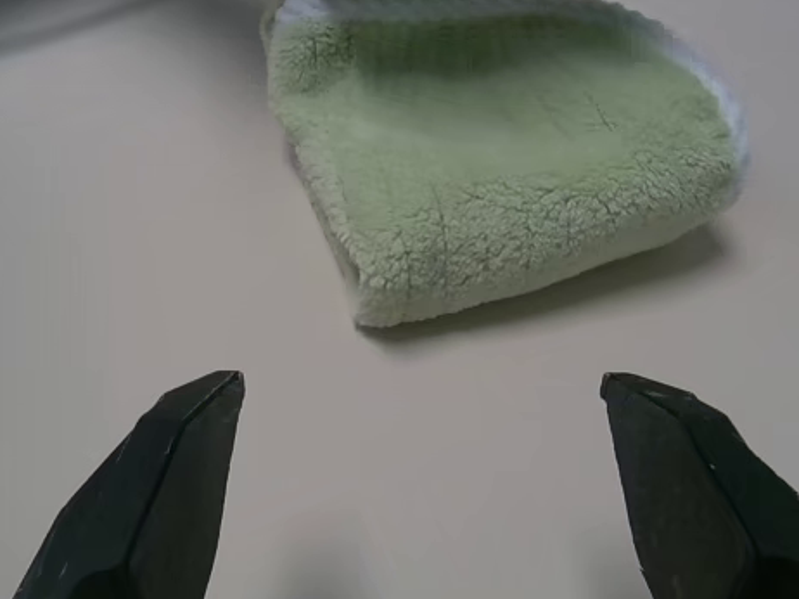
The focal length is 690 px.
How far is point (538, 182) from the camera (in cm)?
20.6
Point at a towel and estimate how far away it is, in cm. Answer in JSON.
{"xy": [498, 135], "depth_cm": 22.4}
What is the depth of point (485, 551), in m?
0.171
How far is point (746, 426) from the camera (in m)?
0.198
